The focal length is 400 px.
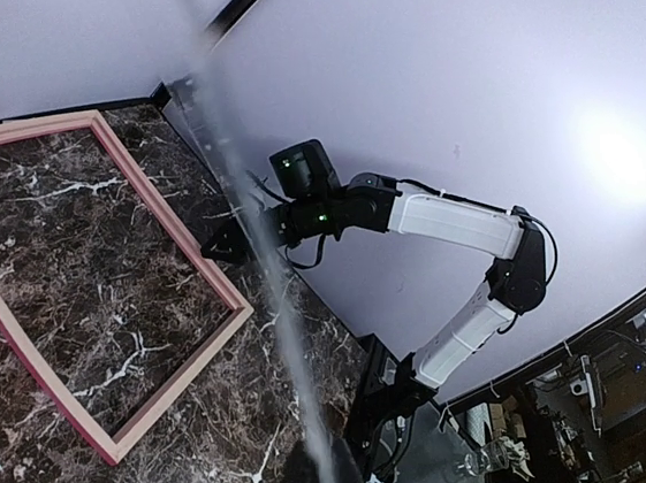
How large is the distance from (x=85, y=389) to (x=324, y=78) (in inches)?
25.71

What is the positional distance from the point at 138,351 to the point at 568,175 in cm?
77.9

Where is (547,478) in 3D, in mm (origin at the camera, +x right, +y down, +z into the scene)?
(2039, 2122, 2712)

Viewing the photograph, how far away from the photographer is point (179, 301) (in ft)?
1.719

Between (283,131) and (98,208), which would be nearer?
(98,208)

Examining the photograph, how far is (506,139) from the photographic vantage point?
0.671m

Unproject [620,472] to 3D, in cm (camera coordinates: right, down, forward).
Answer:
(397.1, 302.8, 357.3)

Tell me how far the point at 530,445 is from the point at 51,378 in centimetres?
386.4

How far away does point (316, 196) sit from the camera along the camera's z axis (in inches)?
20.57

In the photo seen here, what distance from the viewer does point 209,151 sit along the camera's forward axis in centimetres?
82.6

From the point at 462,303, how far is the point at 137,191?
0.673 metres

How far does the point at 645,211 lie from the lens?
62.7cm

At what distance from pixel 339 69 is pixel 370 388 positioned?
2.031 feet

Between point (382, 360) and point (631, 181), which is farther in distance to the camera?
point (382, 360)

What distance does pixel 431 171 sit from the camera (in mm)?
729

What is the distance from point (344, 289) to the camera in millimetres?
868

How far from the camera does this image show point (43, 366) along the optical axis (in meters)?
0.310

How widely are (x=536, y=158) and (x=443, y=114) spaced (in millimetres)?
197

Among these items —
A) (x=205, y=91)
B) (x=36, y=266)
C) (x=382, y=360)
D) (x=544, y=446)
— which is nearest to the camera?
(x=36, y=266)

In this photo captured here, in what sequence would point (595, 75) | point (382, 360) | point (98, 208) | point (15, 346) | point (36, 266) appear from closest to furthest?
point (15, 346) < point (36, 266) < point (98, 208) < point (595, 75) < point (382, 360)

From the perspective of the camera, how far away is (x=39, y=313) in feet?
1.145

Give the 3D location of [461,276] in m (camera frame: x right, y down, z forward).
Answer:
(0.289, 0.073, 0.791)

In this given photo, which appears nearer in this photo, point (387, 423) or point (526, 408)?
point (387, 423)
